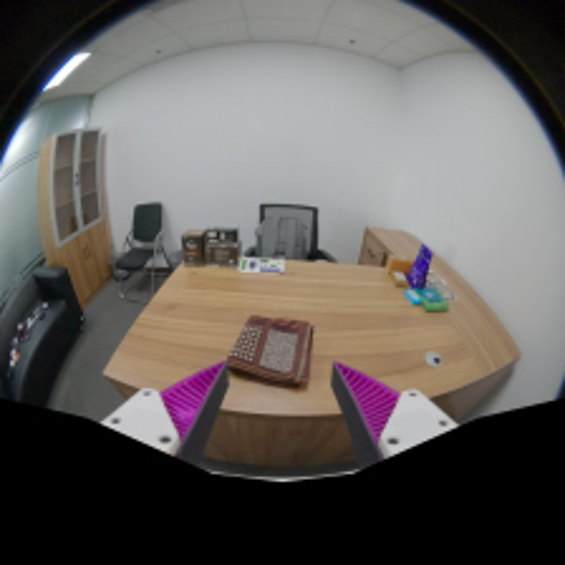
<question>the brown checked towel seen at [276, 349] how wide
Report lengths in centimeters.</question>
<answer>The brown checked towel seen at [276, 349] is approximately 18 centimeters in width.</answer>
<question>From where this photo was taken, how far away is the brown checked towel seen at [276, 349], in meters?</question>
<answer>The depth of the brown checked towel seen at [276, 349] is 0.51 meters.</answer>
